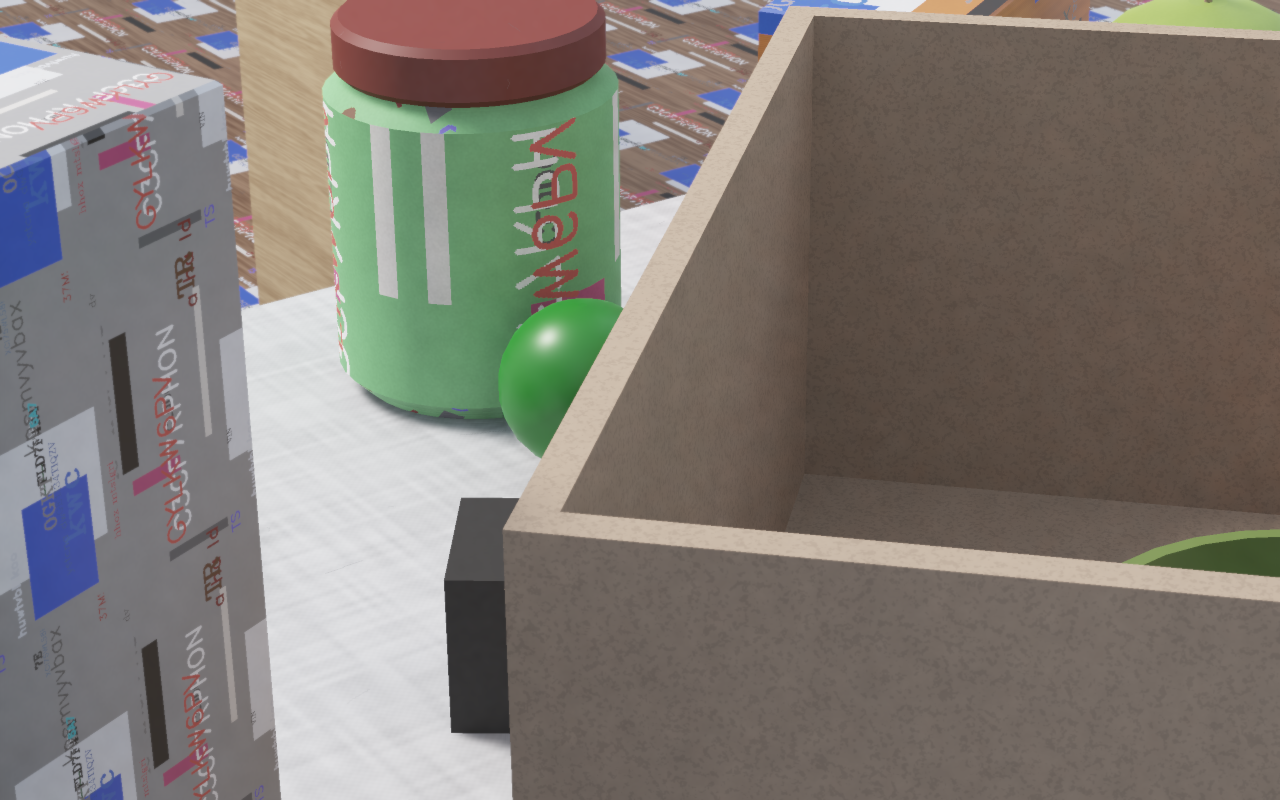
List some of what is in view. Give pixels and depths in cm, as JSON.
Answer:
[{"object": "jar", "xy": [465, 186], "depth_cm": 64.0}]

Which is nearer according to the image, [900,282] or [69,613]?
[69,613]

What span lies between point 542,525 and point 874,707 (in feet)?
0.18

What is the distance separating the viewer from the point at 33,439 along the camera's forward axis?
357 millimetres

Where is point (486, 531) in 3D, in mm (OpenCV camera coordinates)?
(-32, 28, 541)

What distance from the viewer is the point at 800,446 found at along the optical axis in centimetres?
62.6

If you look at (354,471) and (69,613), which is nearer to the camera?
(69,613)

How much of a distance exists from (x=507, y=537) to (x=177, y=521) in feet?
0.18

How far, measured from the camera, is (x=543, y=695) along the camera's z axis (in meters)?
0.38

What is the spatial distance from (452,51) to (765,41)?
0.432 feet

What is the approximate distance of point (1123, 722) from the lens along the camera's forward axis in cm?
35.8

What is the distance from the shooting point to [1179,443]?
2.013 ft

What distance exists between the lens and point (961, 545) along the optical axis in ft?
1.98

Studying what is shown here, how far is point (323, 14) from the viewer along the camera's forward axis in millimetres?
2401

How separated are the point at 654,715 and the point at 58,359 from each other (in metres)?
0.10

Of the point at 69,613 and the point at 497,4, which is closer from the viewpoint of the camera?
the point at 69,613

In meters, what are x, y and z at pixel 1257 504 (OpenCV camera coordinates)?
(0.147, 0.025, 0.616)

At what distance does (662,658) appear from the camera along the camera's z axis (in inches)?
14.52
